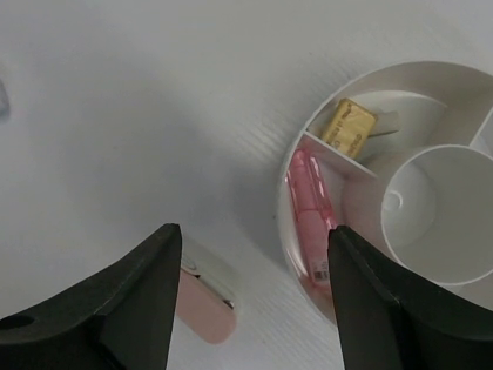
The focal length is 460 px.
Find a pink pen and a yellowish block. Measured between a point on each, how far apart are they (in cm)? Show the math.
Pink pen: at (312, 206), depth ≈ 23.6 cm
Yellowish block: at (345, 134), depth ≈ 25.2 cm
Difference across the image ≈ 4.3 cm
Depth difference = 25.2 − 23.6 = 1.6 cm
Straight-line distance = √(difference across the image² + depth difference²) = √(4.3² + 1.6²) = 4.6 cm
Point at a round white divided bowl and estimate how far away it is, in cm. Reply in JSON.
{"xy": [463, 194], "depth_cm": 22.4}
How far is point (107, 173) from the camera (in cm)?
31.2
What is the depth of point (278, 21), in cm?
31.6
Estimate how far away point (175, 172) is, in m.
0.31
